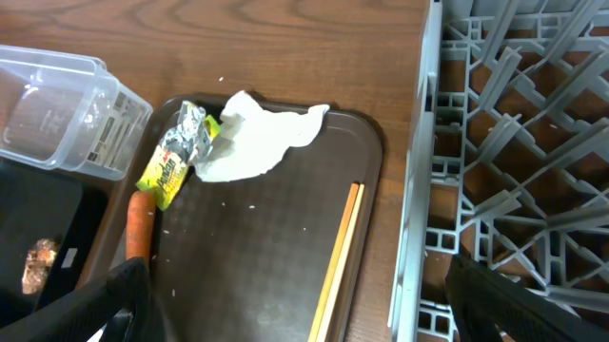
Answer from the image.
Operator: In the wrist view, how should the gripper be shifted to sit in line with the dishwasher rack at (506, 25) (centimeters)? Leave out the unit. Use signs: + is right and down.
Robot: 17.2, -7.5
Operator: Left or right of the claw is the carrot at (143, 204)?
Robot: left
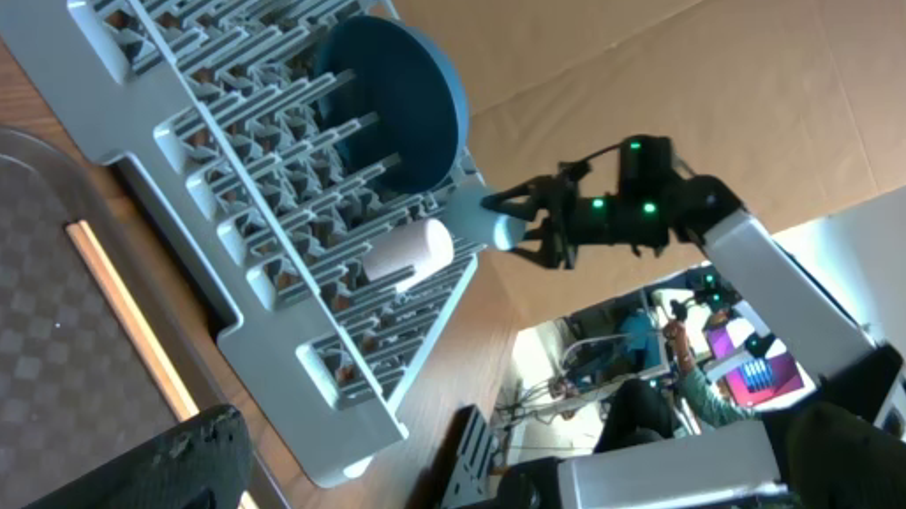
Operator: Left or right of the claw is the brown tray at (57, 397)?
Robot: left
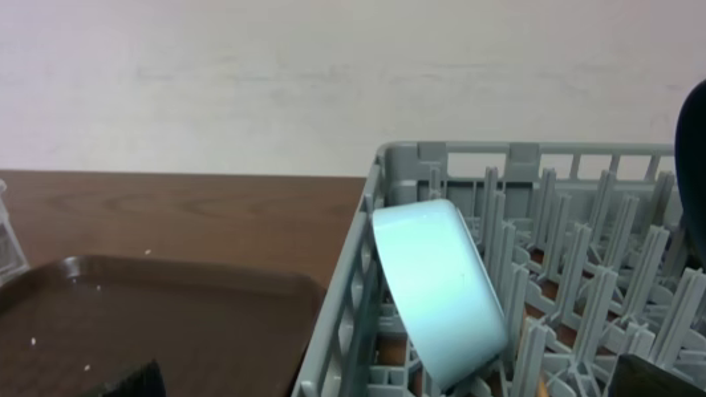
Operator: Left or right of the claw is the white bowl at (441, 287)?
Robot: right
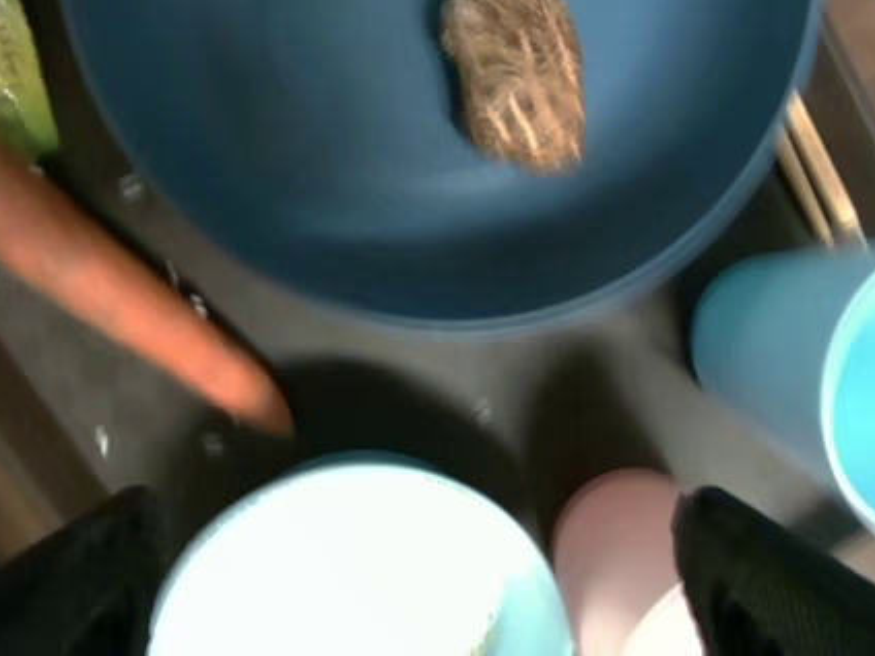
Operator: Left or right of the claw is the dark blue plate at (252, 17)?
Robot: left
